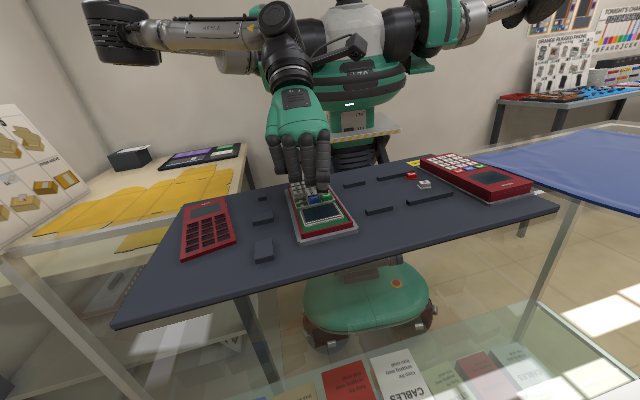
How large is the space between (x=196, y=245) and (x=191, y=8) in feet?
3.799

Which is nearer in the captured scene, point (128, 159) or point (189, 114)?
point (128, 159)

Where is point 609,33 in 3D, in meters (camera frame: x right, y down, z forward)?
(1.804, -1.038, 1.464)

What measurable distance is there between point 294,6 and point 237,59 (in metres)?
0.754

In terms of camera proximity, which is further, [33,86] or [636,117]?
[636,117]

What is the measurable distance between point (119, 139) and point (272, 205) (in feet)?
3.912

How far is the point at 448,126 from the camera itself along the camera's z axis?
1490 millimetres

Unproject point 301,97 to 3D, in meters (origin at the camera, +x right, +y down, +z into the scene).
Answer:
(-0.023, -0.125, 0.287)

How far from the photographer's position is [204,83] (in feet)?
3.592

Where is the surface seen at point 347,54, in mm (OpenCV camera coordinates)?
(39, -208, 335)

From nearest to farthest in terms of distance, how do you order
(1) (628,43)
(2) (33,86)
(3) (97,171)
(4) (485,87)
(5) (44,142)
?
(5) (44,142), (2) (33,86), (3) (97,171), (4) (485,87), (1) (628,43)

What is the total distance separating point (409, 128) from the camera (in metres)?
1.433

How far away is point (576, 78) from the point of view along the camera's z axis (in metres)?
1.448

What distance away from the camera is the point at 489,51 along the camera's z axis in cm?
134.2

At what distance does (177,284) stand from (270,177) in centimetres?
115.9

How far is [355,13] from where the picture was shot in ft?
1.784

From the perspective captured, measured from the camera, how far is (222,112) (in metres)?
1.163

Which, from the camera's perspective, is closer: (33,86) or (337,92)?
(337,92)

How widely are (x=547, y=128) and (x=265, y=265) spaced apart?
229.0 cm

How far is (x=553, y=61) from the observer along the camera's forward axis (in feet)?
4.541

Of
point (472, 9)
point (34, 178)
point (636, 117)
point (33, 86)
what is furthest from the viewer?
point (636, 117)

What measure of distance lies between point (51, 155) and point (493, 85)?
2.108 m

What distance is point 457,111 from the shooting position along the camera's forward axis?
4.786ft
